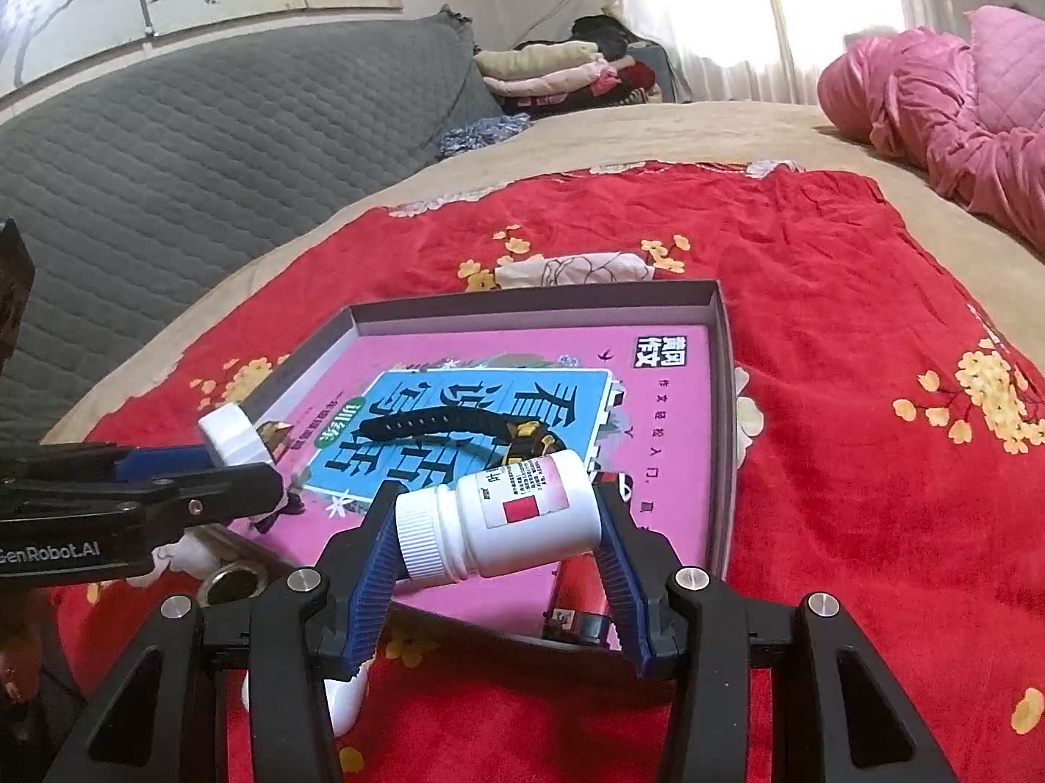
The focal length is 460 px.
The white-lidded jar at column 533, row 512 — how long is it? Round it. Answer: 5 cm
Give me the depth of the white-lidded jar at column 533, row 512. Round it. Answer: 10 cm
